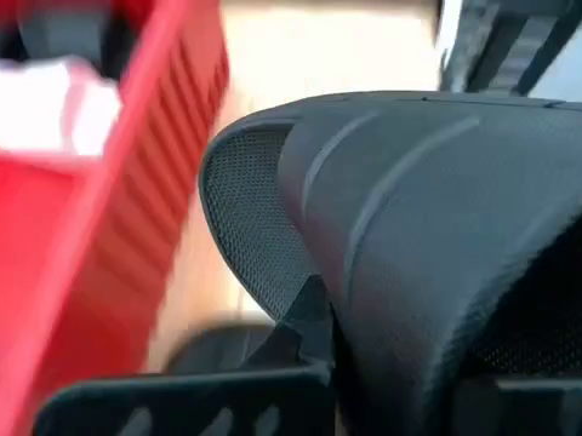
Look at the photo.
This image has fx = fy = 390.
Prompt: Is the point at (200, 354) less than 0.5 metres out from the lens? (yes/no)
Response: Yes.

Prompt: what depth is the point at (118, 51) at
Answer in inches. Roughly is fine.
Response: 20 inches.

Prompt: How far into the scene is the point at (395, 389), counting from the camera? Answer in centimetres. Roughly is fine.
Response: 6 centimetres.

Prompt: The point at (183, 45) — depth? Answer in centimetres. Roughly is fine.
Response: 37 centimetres.

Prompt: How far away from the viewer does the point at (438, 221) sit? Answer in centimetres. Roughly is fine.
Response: 6 centimetres.

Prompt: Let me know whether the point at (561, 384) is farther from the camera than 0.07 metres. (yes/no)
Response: No.

